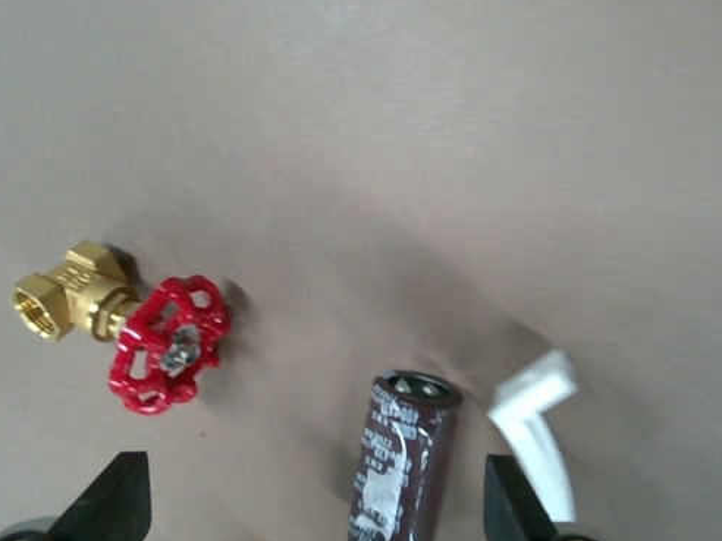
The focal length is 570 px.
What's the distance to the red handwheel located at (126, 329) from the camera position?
17.8 cm
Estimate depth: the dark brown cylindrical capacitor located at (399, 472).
18.2 cm
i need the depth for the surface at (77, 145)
22.9 cm
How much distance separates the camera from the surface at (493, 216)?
19.0 cm
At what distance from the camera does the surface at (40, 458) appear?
25.4 cm
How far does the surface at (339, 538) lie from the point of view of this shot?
22.0 cm
